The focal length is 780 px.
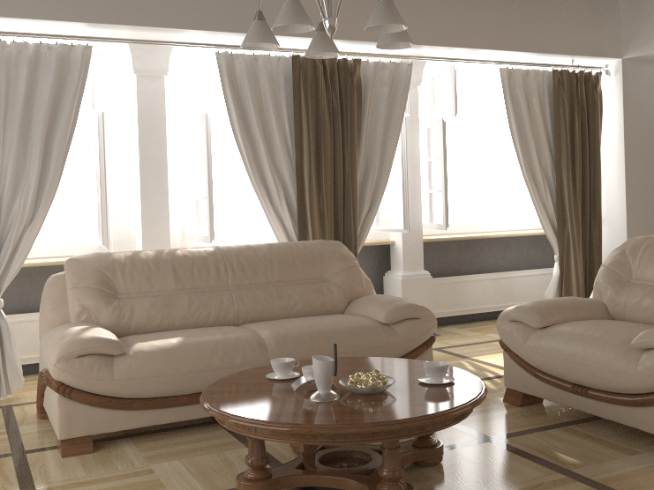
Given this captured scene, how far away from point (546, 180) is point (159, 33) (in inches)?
136

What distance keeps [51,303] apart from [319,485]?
6.56 feet

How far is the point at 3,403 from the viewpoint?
478cm

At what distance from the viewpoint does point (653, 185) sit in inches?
271

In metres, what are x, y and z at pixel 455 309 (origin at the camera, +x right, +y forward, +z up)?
(1.15, 6.98, -0.58)

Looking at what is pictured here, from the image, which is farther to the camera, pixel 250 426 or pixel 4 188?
pixel 4 188

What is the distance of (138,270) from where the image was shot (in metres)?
4.44

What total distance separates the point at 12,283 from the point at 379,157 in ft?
9.09

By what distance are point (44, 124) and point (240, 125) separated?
128 centimetres

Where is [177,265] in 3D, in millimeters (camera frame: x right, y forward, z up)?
(-861, 4543, -118)

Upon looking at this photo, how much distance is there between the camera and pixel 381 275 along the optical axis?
6.78m

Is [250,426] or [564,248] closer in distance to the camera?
[250,426]

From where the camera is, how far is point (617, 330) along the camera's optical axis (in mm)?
3786

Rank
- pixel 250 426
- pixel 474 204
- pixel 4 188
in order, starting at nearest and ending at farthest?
1. pixel 250 426
2. pixel 4 188
3. pixel 474 204

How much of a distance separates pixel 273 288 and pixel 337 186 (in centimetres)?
128

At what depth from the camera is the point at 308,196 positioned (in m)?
5.51

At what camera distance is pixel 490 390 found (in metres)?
4.65

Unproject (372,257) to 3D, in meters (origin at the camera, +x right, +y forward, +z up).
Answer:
(0.39, 6.73, -0.11)

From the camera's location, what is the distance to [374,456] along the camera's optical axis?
329 centimetres

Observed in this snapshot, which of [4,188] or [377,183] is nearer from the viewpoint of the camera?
[4,188]

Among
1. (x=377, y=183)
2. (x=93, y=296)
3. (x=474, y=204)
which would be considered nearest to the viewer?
(x=93, y=296)

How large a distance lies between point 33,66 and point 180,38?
1.00 metres

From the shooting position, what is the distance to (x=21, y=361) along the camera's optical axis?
546cm
